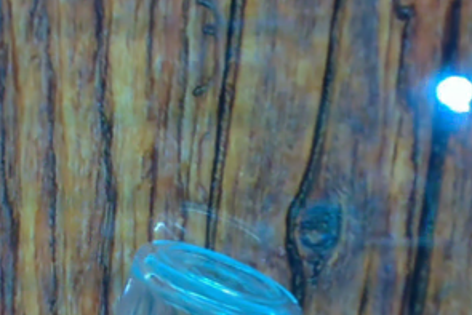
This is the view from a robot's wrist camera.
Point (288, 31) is 0 millimetres above the table.
